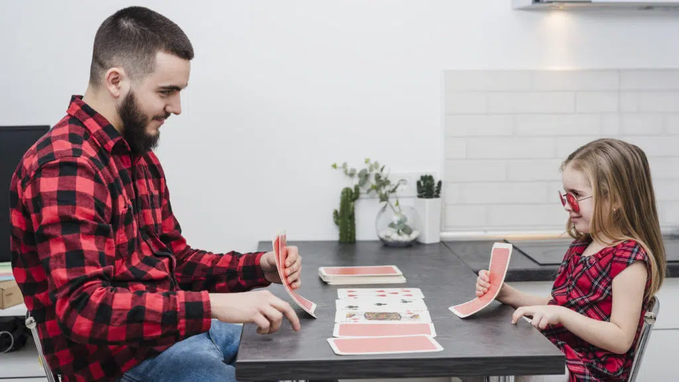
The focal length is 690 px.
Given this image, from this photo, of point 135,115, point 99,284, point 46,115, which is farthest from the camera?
point 46,115

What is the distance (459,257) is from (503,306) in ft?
2.47

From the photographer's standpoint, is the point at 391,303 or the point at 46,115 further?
the point at 46,115

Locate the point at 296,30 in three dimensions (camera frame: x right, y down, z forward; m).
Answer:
(-0.18, -0.66, 2.85)

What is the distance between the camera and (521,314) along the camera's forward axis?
1.64 m

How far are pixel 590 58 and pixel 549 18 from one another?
245 mm

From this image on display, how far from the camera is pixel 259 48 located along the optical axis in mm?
2842

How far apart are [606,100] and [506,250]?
144 centimetres

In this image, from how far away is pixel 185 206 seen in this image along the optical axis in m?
2.88

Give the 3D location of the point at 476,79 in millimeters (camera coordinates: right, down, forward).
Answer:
(573, -468, 2900)

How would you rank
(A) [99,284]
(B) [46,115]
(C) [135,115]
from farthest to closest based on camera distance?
(B) [46,115], (C) [135,115], (A) [99,284]

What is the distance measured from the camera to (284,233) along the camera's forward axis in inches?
69.7

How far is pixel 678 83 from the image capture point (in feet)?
9.63

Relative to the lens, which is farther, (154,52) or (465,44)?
(465,44)

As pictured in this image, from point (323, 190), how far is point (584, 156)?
125 centimetres

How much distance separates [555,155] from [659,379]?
969 mm

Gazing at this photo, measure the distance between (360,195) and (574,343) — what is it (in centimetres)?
128

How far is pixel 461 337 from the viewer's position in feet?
5.00

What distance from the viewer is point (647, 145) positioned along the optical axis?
9.68 ft

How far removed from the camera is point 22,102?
2.79 metres

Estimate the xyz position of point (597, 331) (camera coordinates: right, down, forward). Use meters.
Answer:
(0.64, 0.35, 1.71)

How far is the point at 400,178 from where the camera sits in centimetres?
293

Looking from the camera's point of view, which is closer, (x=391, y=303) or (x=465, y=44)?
(x=391, y=303)
